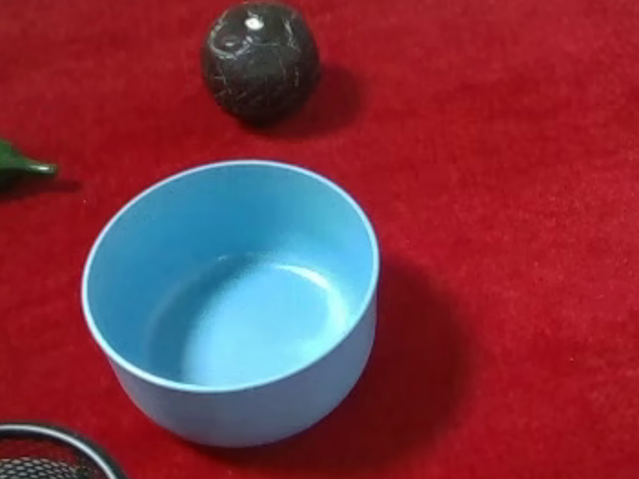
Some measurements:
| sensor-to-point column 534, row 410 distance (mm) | 435 |
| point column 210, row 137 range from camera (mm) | 553 |
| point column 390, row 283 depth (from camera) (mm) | 482 |
